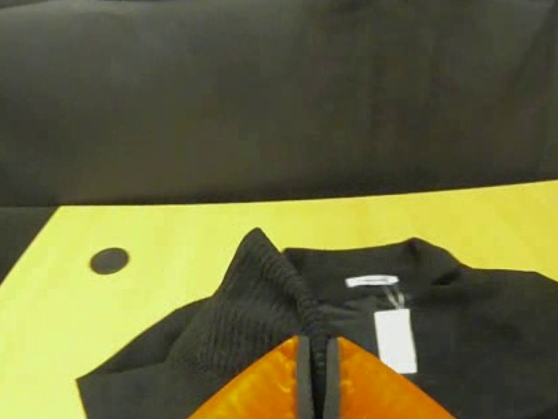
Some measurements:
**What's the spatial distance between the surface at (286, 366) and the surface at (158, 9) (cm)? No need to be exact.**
52 centimeters

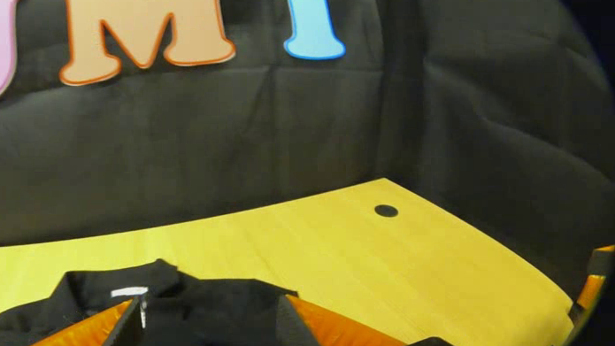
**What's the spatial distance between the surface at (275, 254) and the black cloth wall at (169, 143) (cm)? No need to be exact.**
30 centimeters

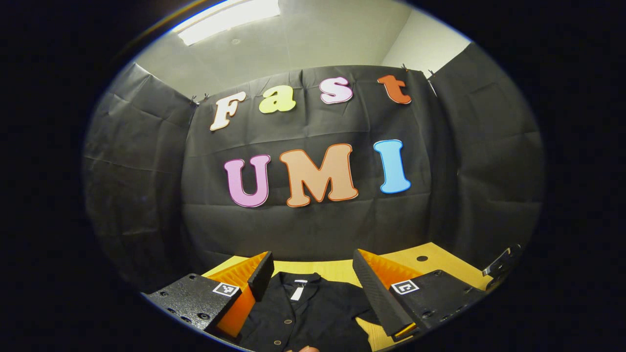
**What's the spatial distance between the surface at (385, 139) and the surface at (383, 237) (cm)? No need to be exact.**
54 centimeters

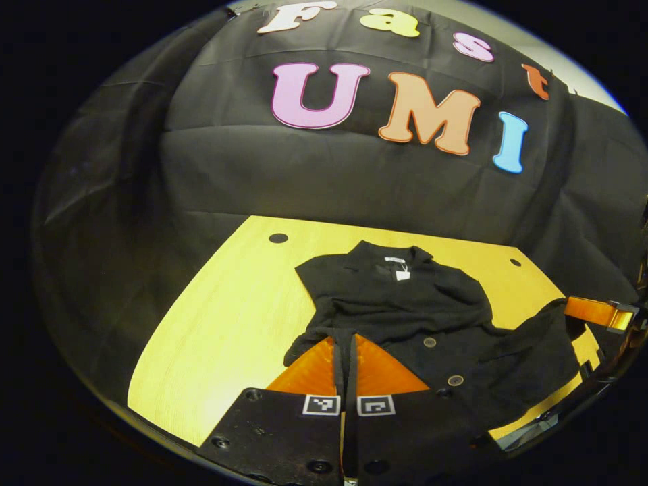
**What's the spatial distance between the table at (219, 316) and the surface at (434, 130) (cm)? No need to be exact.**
79 centimeters

